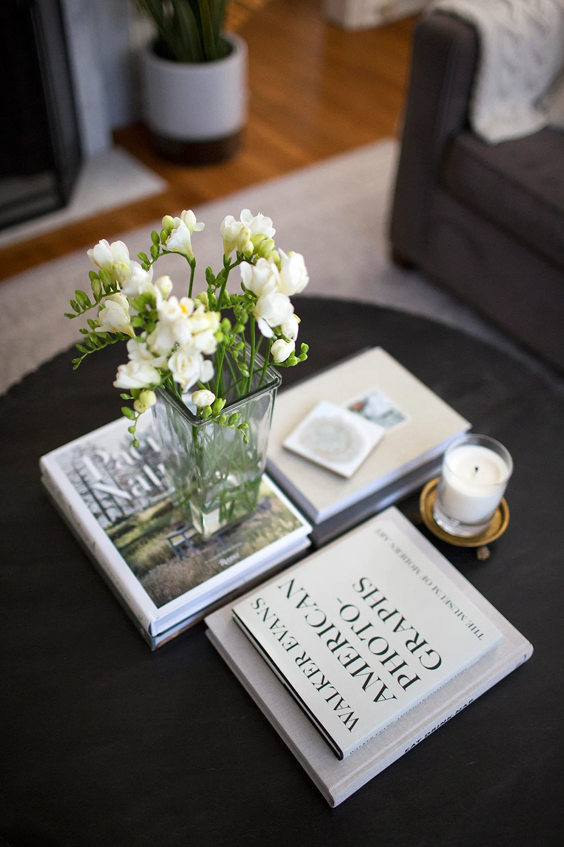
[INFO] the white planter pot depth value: 9.1ft
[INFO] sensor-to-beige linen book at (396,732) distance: 4.0ft
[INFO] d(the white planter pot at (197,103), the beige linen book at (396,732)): 6.3ft
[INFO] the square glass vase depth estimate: 4.2ft
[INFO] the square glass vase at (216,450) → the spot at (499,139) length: 4.0ft
